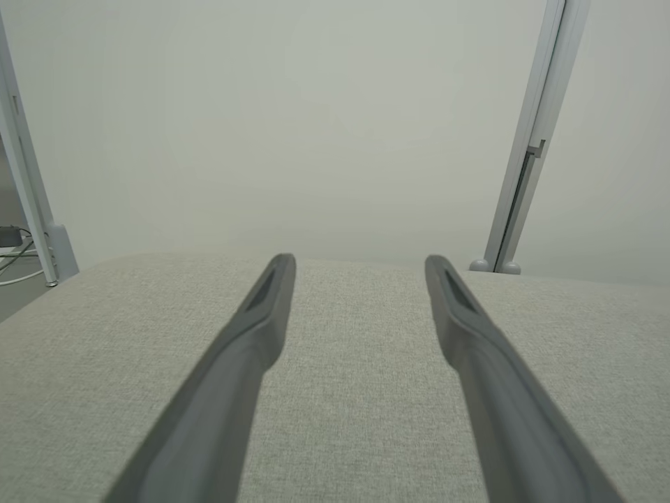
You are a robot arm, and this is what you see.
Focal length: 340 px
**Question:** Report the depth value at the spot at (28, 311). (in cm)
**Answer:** 36.4 cm.

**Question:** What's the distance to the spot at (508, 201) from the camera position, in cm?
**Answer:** 65.8 cm.

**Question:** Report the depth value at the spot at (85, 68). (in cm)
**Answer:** 65.9 cm.

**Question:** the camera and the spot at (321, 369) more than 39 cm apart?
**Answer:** No.

